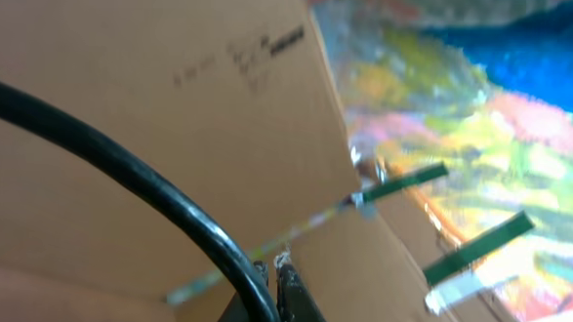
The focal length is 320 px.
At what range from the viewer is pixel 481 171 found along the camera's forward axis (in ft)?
3.238

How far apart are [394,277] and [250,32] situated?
2.478 ft

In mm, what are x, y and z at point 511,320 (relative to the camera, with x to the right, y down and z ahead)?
(545, 388, 774)

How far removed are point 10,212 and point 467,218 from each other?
108.5cm

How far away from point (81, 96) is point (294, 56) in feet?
1.135

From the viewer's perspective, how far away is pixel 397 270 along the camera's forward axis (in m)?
0.904

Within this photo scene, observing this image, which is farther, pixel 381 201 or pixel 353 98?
pixel 353 98

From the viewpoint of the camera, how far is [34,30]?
378 millimetres

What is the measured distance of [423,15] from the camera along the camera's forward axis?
1.484m

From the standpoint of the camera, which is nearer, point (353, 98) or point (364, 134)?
point (364, 134)

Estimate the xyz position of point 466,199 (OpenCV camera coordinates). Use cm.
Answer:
(53.5, 11.5, 95.6)

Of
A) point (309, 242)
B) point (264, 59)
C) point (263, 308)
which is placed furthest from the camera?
point (309, 242)

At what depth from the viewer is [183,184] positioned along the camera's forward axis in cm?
67.3

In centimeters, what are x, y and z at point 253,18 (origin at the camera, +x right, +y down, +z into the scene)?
(-5.1, -22.0, 48.8)

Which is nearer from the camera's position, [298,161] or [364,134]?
[298,161]

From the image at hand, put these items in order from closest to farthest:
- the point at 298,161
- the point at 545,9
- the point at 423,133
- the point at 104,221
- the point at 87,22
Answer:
the point at 87,22 → the point at 104,221 → the point at 298,161 → the point at 423,133 → the point at 545,9

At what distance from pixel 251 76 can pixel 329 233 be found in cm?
63.0

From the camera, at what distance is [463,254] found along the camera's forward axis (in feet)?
2.884

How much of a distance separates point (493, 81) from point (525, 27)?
0.296 meters

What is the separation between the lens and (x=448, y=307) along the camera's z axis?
822mm

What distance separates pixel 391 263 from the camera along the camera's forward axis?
918 millimetres

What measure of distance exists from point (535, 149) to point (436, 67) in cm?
48.4

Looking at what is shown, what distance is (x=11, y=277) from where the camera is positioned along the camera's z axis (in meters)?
0.610
